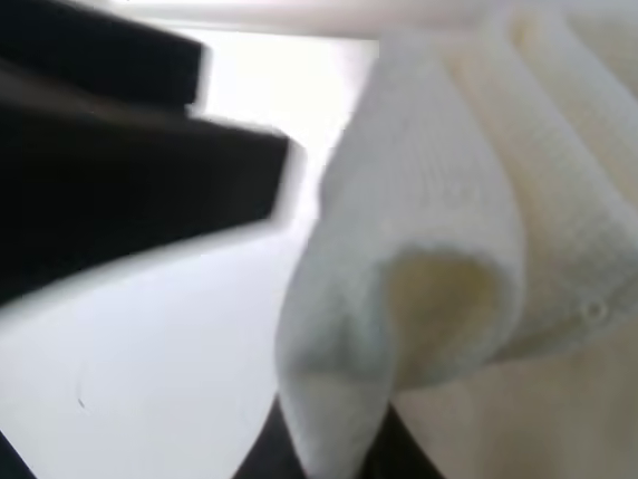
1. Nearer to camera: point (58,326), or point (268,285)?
Point (268,285)
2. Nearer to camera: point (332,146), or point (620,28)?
Point (620,28)
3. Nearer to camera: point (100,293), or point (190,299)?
Point (190,299)
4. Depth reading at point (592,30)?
16 cm
